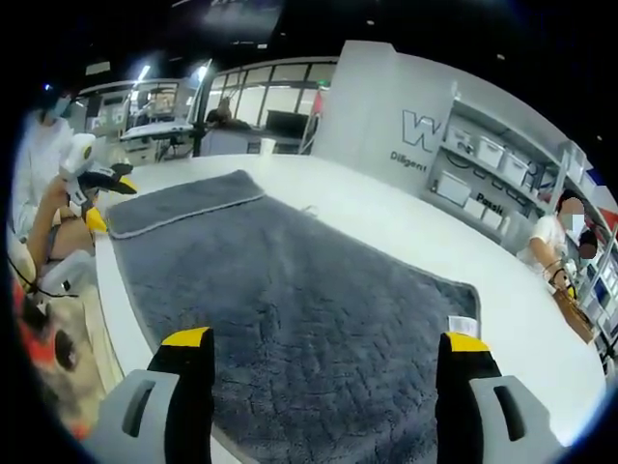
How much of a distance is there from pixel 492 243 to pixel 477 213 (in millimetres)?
1353

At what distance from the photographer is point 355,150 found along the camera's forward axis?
262.3 centimetres

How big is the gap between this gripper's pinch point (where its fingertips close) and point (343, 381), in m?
0.057

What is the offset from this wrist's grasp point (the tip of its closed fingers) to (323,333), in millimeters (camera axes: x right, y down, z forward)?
(-9, 30, 46)

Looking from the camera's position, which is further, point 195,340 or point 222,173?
point 222,173

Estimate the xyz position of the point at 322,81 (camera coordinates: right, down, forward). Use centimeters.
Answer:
(3.7, -290.7, 291.4)

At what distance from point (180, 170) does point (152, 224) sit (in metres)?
0.341

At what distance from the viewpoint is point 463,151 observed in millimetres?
1530

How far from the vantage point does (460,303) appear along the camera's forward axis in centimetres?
25.2

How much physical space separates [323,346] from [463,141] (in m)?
2.311

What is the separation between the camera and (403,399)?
0.123 meters

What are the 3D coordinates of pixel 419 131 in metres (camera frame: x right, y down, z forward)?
(1.288, -1.407, 2.152)

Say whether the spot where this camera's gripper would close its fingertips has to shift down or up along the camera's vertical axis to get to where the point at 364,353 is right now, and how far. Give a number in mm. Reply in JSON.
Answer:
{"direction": "down", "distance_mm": 47}

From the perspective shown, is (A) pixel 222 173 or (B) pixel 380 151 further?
(B) pixel 380 151

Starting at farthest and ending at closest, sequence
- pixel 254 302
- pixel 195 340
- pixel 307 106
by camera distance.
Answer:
pixel 307 106 → pixel 254 302 → pixel 195 340

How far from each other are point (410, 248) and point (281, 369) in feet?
1.138

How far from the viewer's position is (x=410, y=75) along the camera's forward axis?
188.5 cm

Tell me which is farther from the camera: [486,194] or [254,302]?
[486,194]

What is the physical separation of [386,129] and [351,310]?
279.0 cm

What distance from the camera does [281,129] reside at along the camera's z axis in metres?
3.105

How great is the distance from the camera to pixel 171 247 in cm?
21.0

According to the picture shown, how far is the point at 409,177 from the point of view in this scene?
95.20 inches

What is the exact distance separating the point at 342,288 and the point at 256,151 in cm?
242.7

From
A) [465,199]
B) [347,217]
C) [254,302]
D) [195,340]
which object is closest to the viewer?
[195,340]

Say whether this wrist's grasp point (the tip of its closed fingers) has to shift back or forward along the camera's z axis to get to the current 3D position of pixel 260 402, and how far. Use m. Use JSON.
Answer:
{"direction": "back", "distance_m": 0.024}

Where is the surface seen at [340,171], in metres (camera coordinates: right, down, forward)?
(0.100, -0.338, 0.961)

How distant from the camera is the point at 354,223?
1.393 feet
